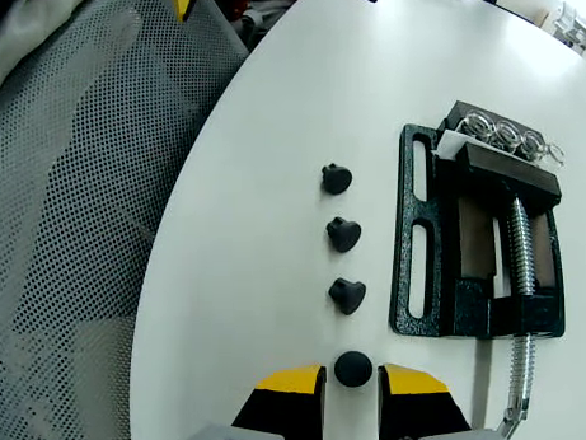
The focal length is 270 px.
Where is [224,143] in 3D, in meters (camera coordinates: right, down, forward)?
(-0.054, -0.059, 0.197)

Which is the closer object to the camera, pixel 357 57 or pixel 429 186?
pixel 429 186

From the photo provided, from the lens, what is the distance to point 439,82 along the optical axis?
0.715ft

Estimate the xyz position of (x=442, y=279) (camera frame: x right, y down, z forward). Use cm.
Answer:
(8.3, 3.3, 13.1)

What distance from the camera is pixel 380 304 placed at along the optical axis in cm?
13.8

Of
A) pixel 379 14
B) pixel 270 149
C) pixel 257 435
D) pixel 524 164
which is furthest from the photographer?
pixel 379 14

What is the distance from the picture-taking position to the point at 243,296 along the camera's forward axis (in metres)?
0.15

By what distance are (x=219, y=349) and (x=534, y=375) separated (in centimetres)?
20.6

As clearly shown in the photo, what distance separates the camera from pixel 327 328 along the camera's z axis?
5.36 inches

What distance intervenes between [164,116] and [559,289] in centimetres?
34.5

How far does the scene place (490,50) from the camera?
261mm

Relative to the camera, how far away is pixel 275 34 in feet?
0.89

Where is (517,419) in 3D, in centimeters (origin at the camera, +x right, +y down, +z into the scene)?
(10.4, 9.8, 6.8)

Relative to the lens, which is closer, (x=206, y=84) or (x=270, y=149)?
(x=270, y=149)

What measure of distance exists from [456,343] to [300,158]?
15.7 centimetres

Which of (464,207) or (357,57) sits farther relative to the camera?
(357,57)

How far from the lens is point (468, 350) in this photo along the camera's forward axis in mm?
120

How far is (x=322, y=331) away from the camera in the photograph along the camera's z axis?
0.14 meters

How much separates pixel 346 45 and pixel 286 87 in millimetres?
102

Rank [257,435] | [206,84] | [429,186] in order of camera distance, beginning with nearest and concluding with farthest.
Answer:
[257,435], [429,186], [206,84]

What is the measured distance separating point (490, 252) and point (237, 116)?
207 millimetres

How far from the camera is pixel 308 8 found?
12.23 inches

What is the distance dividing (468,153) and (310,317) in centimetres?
12.8
